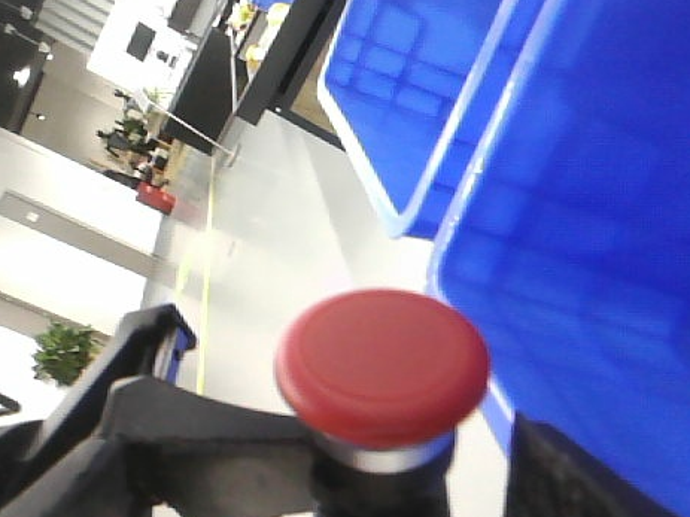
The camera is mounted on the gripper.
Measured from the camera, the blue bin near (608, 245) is 14 inches away.
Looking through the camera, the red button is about 5 inches away.
